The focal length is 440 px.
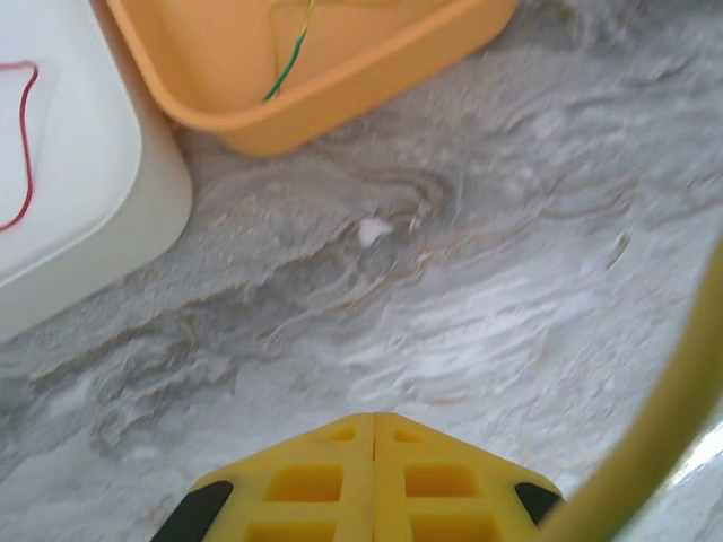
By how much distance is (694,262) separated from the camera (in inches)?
10.00

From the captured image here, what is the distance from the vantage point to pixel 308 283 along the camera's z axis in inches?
11.15

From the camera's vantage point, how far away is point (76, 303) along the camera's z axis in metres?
0.303

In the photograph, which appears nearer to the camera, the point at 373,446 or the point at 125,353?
the point at 373,446

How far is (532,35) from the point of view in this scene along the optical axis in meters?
0.298

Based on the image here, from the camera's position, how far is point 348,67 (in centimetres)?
23.5

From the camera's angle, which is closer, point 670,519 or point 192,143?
point 670,519

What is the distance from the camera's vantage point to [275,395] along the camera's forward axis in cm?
27.1

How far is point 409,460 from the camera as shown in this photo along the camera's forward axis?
7.1 centimetres

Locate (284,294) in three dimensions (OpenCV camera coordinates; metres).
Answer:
(-0.053, 0.014, 0.284)

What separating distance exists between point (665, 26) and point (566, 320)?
20.6 cm

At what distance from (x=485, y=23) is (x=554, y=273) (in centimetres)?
15.7

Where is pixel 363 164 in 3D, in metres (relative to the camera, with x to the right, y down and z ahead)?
(-0.003, -0.071, 0.295)

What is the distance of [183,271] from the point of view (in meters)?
0.297

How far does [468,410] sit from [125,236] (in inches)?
8.57

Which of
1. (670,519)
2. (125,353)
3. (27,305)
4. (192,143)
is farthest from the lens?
(192,143)

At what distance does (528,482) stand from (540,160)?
25.4 centimetres
